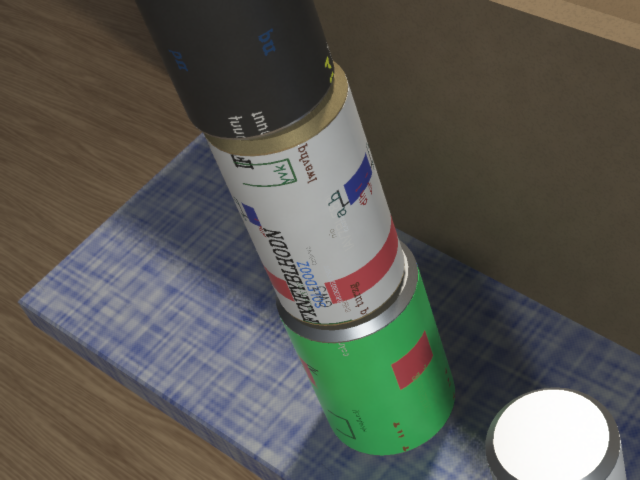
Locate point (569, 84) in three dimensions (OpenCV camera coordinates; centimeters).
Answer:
(11.2, -7.0, 51.4)

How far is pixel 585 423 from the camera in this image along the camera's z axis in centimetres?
45.4

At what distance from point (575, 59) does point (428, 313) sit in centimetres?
15.5

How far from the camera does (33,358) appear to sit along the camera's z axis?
209.9cm

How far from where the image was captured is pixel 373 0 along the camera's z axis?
0.58m

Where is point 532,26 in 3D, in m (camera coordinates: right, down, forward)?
(0.093, -0.094, 0.506)

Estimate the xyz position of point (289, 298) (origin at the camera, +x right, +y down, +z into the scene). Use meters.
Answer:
(-0.015, 0.028, 0.548)

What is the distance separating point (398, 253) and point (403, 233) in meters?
0.19

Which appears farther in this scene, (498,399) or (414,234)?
(414,234)

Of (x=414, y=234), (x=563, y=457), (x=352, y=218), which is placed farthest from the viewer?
(x=414, y=234)

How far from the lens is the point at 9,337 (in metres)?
2.15

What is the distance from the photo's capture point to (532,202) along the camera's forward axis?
60.4cm

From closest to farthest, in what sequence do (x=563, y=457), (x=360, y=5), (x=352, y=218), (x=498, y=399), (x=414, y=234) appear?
1. (x=563, y=457)
2. (x=352, y=218)
3. (x=360, y=5)
4. (x=498, y=399)
5. (x=414, y=234)

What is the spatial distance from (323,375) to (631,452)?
0.537 ft

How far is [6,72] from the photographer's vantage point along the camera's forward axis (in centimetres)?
279.2

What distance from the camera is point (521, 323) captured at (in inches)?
26.24

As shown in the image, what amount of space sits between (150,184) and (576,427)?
0.47 meters

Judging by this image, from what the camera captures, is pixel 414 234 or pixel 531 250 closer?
pixel 531 250

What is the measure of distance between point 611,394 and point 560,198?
0.379ft

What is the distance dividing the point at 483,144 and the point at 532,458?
20.2cm

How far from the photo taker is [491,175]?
0.62 m

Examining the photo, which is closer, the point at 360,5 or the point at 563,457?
the point at 563,457

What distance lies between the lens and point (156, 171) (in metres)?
2.37
